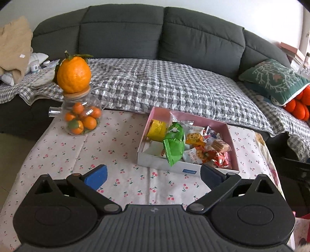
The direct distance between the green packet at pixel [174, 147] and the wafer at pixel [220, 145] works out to 133 millimetres.
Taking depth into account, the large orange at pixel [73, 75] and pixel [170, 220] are 359 millimetres apart.
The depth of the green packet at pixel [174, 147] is 277 millimetres.
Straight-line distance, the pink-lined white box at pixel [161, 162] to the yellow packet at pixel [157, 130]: 115 millimetres.
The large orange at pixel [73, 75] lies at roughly 294 millimetres from the camera.
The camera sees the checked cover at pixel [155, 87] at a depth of 499 millimetres.
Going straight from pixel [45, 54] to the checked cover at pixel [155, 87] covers 979 millimetres.
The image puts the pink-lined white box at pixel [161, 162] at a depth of 317 millimetres.
